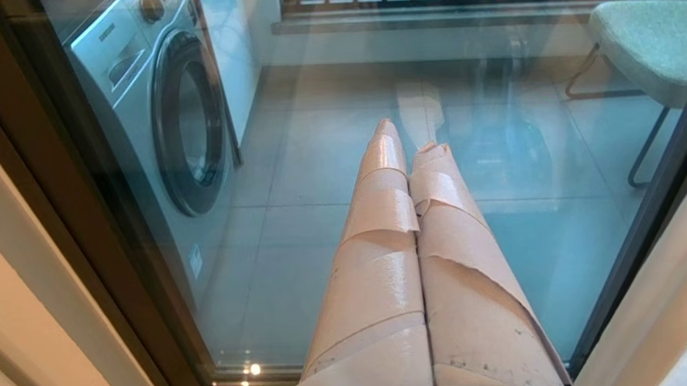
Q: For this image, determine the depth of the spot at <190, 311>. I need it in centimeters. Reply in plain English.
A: Looking through the camera, the spot at <190, 311> is about 98.6cm away.
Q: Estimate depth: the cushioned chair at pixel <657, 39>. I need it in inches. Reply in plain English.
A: From where the picture was taken, the cushioned chair at pixel <657, 39> is about 23.5in away.
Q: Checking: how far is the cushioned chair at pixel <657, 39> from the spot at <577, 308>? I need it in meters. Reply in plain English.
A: The direct distance between the cushioned chair at pixel <657, 39> and the spot at <577, 308> works out to 0.542m.
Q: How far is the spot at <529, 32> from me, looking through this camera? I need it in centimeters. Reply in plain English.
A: The range from the camera to the spot at <529, 32> is 60.2cm.
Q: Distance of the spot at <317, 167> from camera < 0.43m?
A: Nope.
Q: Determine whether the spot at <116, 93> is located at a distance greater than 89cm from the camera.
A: Nope.
